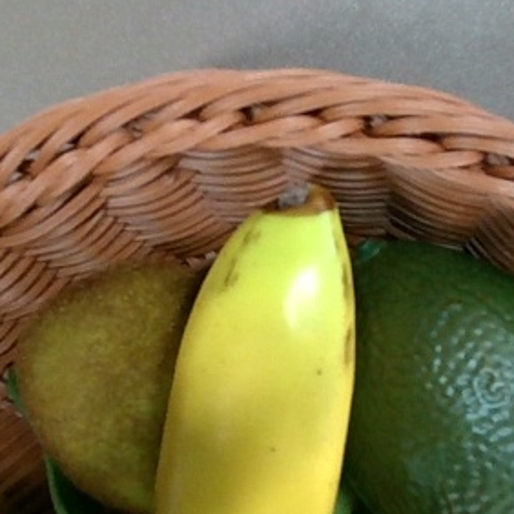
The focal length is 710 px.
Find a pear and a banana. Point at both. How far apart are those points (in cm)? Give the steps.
Pear: at (97, 350), depth ~ 15.7 cm
Banana: at (263, 383), depth ~ 13.5 cm
Gap in the image plane ~ 3.9 cm
Depth gap = 15.7 - 13.5 = 2.2 cm
Straight-line distance = sqrt(gap in the image plane**2 + depth gap**2) = sqrt(3.9**2 + 2.2**2) = 4.5 cm
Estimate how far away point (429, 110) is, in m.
0.130
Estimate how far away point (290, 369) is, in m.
0.135
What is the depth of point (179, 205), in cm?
15.6
